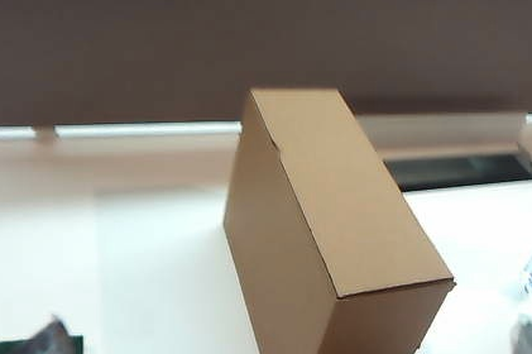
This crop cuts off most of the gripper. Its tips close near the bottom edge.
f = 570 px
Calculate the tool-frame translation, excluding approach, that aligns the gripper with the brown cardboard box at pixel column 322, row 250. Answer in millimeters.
left by 9 and down by 190
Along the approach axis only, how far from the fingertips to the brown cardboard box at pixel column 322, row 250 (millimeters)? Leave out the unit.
229
